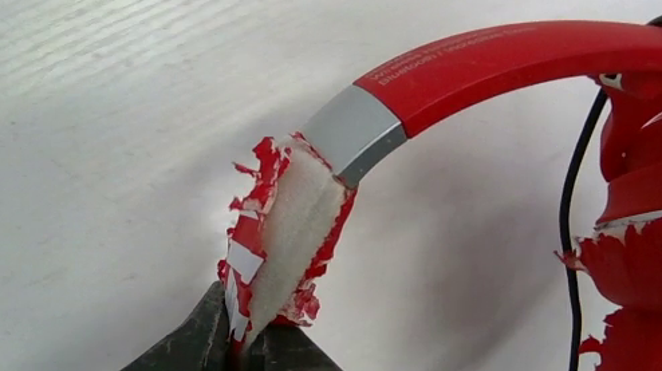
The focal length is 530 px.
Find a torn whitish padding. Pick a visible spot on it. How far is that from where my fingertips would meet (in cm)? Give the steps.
Where the fingertips would meet: pixel (249, 297), depth ≈ 14.9 cm
Torn whitish padding: pixel (283, 239), depth ≈ 9.7 cm
Forward = object depth − fingertip depth = 9.7 − 14.9 = -5.2 cm
Right of the fingertips ≈ 0.8 cm
Down from the fingertips ≈ -1.7 cm
Distance = √(forward² + right² + down²) = √((-5.2)² + 0.8² + (-1.7)²) = 5.5 cm
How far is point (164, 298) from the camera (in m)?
0.18
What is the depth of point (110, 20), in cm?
15.0
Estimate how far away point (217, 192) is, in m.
0.17
